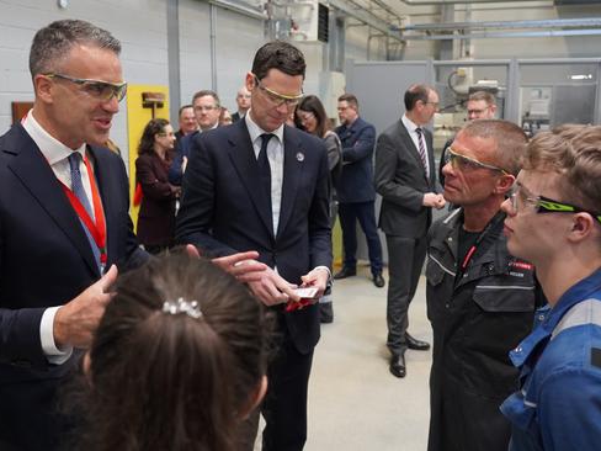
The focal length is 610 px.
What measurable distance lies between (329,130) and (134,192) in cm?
173

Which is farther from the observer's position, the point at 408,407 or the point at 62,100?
the point at 408,407

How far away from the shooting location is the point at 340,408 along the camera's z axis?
3.45m

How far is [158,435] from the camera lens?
76cm

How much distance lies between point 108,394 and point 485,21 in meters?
10.9

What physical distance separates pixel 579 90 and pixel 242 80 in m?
3.50

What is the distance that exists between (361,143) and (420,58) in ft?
21.4

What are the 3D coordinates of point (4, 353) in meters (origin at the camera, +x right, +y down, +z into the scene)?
(-0.62, 0.27, 1.27)

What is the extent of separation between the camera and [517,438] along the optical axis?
1.19m

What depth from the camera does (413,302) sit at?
5297mm

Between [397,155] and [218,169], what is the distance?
208 cm

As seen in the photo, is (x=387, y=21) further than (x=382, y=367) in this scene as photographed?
Yes

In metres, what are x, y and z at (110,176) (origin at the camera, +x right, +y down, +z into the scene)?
(-0.52, -0.13, 1.66)

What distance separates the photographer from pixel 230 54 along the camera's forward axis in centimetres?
645

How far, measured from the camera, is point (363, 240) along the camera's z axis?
636cm

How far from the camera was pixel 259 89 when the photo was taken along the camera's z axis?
212cm

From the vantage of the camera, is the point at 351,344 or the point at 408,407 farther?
the point at 351,344

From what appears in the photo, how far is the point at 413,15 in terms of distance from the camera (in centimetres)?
1132

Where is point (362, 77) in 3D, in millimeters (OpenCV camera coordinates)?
(655, -1564, 6430)

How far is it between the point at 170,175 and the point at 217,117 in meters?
0.68

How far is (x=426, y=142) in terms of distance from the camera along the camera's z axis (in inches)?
166

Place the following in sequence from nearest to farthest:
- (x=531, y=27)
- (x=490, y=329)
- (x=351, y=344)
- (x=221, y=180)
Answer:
(x=490, y=329), (x=221, y=180), (x=351, y=344), (x=531, y=27)

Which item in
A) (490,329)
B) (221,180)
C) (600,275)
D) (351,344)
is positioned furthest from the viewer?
(351,344)
